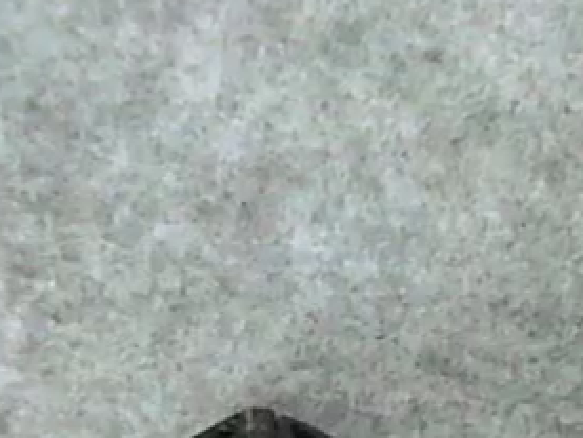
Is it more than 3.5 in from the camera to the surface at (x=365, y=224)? yes
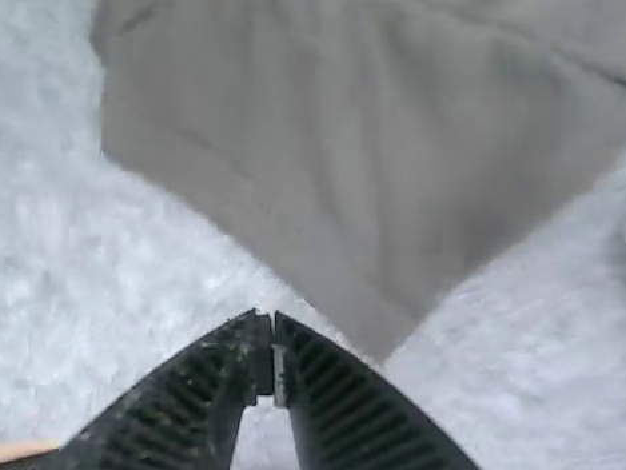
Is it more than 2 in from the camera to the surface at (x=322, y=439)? yes
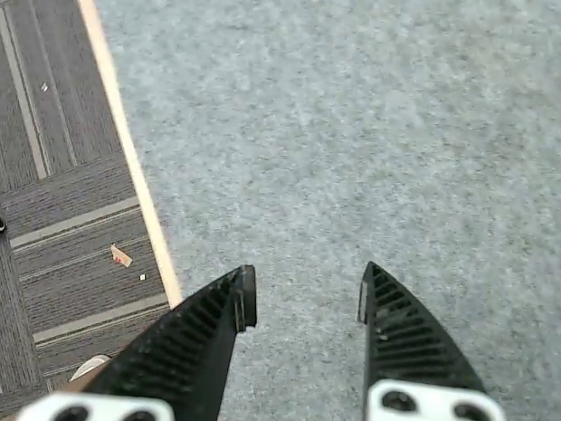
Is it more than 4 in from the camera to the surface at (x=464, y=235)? yes
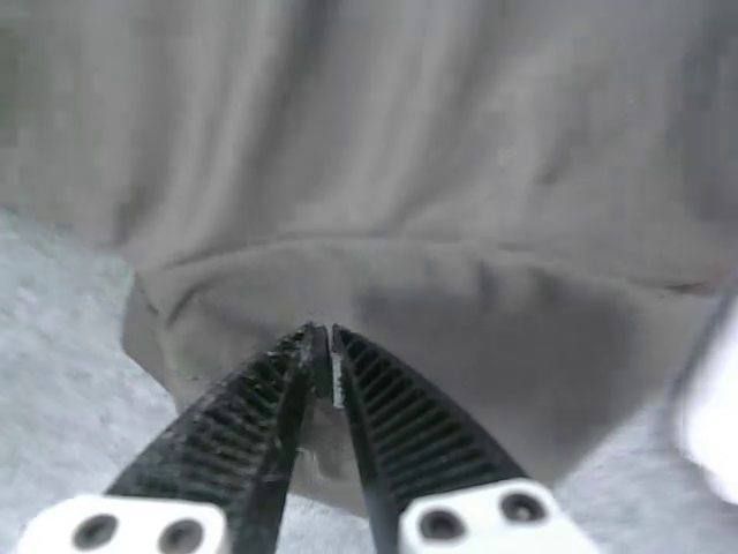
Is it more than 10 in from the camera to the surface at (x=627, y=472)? no
